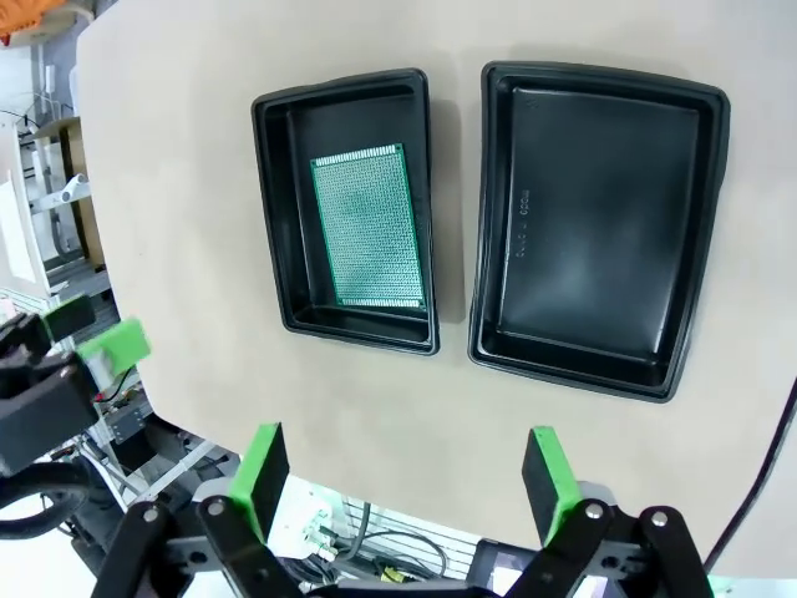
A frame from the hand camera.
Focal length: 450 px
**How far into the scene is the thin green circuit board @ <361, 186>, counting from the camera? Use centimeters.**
Maybe 31.9 cm.

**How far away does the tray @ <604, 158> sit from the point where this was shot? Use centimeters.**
Maybe 23.6 cm.

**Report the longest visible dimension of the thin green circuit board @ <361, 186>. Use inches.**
Maybe 4.7 in.

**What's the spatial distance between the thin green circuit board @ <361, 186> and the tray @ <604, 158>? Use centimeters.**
I'd say 17.1 cm.

